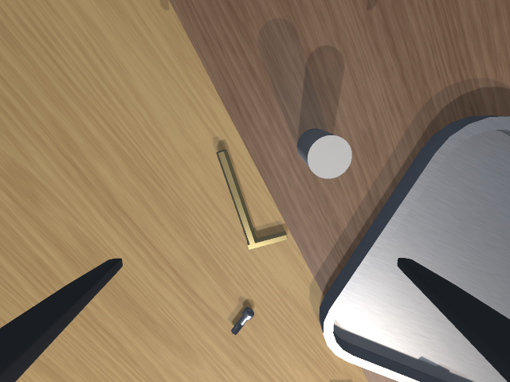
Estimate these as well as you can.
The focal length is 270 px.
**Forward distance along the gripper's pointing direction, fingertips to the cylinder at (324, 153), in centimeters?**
Around 5.0 cm to go.

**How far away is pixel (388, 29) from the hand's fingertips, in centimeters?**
It's 15.9 cm.

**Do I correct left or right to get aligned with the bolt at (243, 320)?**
Confirmed: left.

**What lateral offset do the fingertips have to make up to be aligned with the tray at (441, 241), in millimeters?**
Approximately 136 mm to the right.

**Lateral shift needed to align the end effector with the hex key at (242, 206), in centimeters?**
Estimate: 1.1 cm to the left.

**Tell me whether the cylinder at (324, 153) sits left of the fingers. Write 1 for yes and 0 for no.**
0

